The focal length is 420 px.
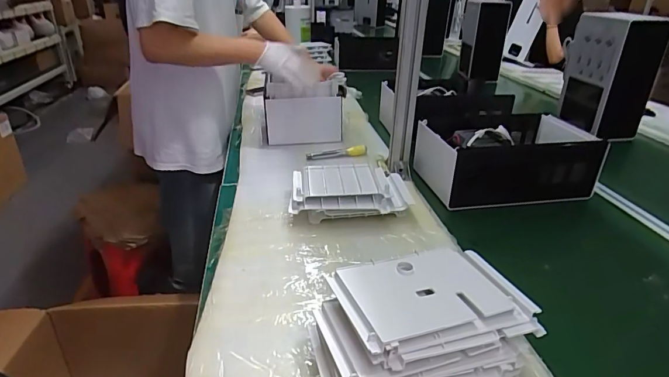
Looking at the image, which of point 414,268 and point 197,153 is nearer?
point 414,268

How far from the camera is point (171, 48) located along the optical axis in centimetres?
92.6

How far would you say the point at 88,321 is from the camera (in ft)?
3.44

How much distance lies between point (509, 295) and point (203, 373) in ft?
1.22

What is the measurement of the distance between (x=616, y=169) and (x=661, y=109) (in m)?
0.38

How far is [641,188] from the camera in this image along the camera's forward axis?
125.9 cm

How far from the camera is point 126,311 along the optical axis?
1.04 m

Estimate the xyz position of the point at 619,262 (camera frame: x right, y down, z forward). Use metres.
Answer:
(0.507, 0.131, 0.743)

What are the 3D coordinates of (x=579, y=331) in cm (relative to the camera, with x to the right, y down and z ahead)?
(45.0, 26.2, 76.9)

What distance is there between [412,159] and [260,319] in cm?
56.7

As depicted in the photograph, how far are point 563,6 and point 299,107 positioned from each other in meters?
1.81

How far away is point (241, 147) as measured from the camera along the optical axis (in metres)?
1.16

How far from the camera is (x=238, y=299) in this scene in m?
0.62

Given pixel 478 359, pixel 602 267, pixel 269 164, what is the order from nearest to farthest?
pixel 478 359
pixel 602 267
pixel 269 164

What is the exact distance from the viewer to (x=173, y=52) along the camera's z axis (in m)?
0.94

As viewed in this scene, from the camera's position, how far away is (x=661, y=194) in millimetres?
1223

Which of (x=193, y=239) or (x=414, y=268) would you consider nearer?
(x=414, y=268)

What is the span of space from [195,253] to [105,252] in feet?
1.09

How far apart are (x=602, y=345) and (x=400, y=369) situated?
1.900 feet

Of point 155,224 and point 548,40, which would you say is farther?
point 548,40

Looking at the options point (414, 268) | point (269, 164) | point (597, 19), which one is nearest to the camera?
point (414, 268)

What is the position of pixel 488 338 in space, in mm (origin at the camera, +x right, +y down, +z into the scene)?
(160, 156, 435)

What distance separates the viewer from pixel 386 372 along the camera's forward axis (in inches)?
16.16
